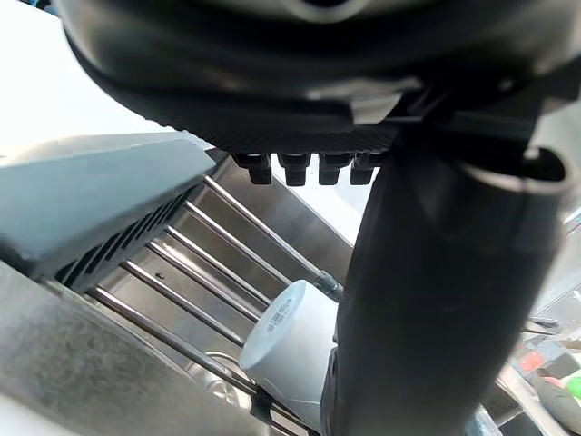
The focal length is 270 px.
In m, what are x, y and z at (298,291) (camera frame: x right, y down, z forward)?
(-0.004, 0.046, 0.208)

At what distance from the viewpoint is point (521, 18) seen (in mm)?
38

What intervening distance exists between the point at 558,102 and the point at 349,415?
0.089m

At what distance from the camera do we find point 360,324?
69mm

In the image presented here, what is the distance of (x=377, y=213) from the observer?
6.1cm

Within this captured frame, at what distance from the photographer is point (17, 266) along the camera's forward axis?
0.088 metres

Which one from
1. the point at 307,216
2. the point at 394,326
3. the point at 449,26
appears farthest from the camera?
the point at 307,216

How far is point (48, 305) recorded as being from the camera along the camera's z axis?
0.256 feet

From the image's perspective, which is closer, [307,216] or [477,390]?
[477,390]

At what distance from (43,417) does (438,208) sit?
0.098 metres

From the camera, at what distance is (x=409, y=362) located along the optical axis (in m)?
0.062

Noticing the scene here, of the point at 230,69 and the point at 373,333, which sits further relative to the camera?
the point at 373,333

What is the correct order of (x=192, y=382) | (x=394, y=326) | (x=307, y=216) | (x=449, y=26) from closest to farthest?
1. (x=449, y=26)
2. (x=394, y=326)
3. (x=192, y=382)
4. (x=307, y=216)

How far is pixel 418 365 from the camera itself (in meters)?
0.061

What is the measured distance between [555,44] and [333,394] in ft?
0.323

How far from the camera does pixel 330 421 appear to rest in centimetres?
9.2

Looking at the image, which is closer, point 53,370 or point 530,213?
point 530,213

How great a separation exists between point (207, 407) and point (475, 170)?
0.106m

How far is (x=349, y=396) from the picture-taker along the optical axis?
0.254 feet

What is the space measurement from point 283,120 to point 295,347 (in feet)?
0.508

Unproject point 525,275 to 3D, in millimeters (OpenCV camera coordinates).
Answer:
(40, 8, 49)

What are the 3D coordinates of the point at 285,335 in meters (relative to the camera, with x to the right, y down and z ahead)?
(-0.011, 0.067, 0.174)

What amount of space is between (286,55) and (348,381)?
8.0 cm
